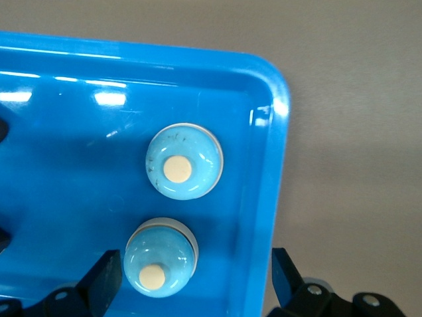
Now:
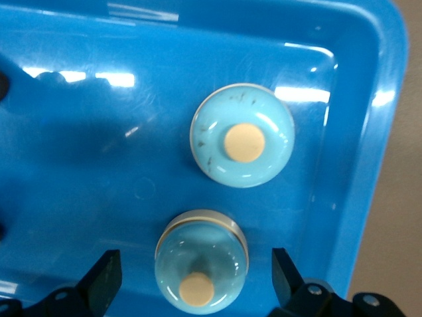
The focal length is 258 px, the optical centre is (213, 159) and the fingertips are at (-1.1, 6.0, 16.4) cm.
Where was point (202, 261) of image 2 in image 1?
[156, 256]
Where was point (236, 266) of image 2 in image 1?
[183, 258]
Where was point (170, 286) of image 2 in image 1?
[133, 275]
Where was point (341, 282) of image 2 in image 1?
[260, 265]
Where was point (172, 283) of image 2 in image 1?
[135, 273]
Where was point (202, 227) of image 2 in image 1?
[157, 231]
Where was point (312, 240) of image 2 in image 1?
[242, 235]
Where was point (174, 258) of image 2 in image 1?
[137, 254]
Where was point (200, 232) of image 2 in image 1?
[156, 235]
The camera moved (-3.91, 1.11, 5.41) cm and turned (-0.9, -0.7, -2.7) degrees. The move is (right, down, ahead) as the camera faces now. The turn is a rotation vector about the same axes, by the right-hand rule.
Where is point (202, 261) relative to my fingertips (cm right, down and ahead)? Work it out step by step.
Match in image 1: (156, 256)
Lens distortion: small
With the camera's turn undone = (156, 256) rotated by (0.9, 0.7, 2.7) degrees = (155, 248)
Disparity in x = 155 - 202 = -47 px
Pixels from centre = 155 - 213 = -58 px
Depth = (focal length * move right - pixels from centre * move ahead) / disparity = (258 * (-3.91) - (-58) * 5.41) / (-47) = (-1008.78 - (-313.78)) / (-47) = -695 / (-47) = 14.8 cm
Right of the camera = (x - centre x) * depth / focal length = (202 - 213) * 14.8 / 258 = -0.6 cm
Down from the camera = (y - centre y) * depth / focal length = (261 - 159) * 14.8 / 258 = 5.9 cm
From the fingertips = (right, down, depth) - fingertips = (-0.6, 5.9, 14.8) - (-1.1, 6.0, 16.4) = (0.5, -0.1, -1.6) cm
Between the fingers? yes
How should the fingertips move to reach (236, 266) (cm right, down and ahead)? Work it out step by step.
Match in image 1: (183, 258)
Lens distortion: small
With the camera's turn undone = (183, 258) rotated by (0.9, 0.7, 2.7) degrees = (182, 252)
Disparity in x = 182 - 236 = -54 px
Pixels from centre = 182 - 213 = -31 px
Depth = (focal length * move right - pixels from centre * move ahead) / disparity = (258 * (-3.91) - (-31) * 5.41) / (-54) = (-1008.78 - (-167.71)) / (-54) = -841.07 / (-54) = 15.6 cm
Right of the camera = (x - centre x) * depth / focal length = (236 - 213) * 15.6 / 258 = 1.4 cm
Down from the camera = (y - centre y) * depth / focal length = (266 - 159) * 15.6 / 258 = 6.5 cm
From the fingertips = (right, down, depth) - fingertips = (1.4, 6.5, 15.6) - (-1.1, 6.0, 16.4) = (2.5, 0.5, -0.8) cm
Between the fingers? maybe
